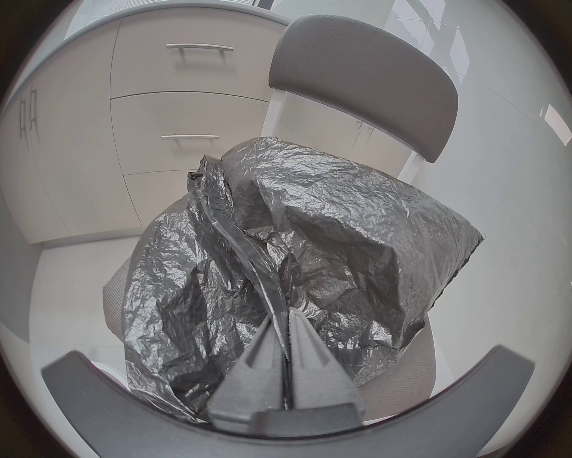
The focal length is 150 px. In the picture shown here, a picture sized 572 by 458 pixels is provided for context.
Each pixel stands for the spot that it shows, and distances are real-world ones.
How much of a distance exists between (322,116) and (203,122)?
372 mm

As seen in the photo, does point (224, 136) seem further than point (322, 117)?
No

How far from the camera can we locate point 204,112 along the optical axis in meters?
0.307

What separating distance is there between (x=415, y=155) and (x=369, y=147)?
16.75 inches

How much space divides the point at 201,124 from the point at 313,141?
37.3cm

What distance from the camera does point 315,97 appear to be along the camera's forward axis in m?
0.240

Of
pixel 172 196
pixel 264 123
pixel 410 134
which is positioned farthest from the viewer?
pixel 172 196

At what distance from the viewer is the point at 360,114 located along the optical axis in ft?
0.771

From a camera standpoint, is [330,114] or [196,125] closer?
[196,125]

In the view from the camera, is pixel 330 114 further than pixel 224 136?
Yes

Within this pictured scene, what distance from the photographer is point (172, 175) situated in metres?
0.390

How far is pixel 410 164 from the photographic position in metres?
0.280

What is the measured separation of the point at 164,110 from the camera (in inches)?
10.03

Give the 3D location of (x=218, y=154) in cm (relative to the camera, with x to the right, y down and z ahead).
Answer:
(-20.3, -22.4, 41.0)

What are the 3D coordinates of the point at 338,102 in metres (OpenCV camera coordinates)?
(0.098, -0.238, 0.231)

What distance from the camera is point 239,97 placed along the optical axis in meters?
0.315

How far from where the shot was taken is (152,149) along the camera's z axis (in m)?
0.308

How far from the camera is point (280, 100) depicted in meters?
0.264

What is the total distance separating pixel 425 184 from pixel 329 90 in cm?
81.6

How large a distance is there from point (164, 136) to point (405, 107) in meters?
0.536

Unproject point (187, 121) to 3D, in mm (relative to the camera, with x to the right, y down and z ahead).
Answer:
(-257, -278, 305)

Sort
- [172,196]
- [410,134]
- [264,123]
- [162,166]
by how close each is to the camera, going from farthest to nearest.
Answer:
1. [172,196]
2. [162,166]
3. [264,123]
4. [410,134]

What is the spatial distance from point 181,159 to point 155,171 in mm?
93
